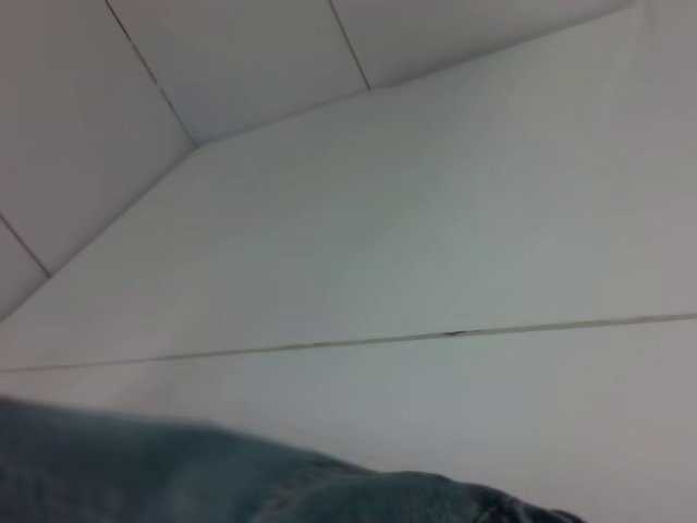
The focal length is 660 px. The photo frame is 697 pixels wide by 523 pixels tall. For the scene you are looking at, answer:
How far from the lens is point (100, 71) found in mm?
1043

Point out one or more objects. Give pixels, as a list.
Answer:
- denim (218,479)

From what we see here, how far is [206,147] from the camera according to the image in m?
1.204

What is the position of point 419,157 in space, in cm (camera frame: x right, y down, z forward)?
(6.7, -11.1, 69.4)

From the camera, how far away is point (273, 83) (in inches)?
40.64

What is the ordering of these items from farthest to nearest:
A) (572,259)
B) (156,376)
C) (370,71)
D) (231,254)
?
(370,71) > (231,254) > (156,376) > (572,259)

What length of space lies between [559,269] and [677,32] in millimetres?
376

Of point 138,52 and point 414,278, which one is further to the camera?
point 138,52

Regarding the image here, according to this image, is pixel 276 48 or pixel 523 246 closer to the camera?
pixel 523 246

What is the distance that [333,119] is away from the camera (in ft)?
3.215

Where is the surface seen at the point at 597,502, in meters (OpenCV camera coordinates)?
(0.100, 0.099, 0.275)

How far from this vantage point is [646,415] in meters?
0.300

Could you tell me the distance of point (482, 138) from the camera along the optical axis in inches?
25.88

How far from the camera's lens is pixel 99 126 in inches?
40.78

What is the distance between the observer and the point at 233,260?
69.7 cm

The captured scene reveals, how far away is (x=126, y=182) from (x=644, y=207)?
2.795 ft

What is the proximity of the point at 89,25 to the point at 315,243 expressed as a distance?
25.48 inches

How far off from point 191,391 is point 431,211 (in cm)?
24.9
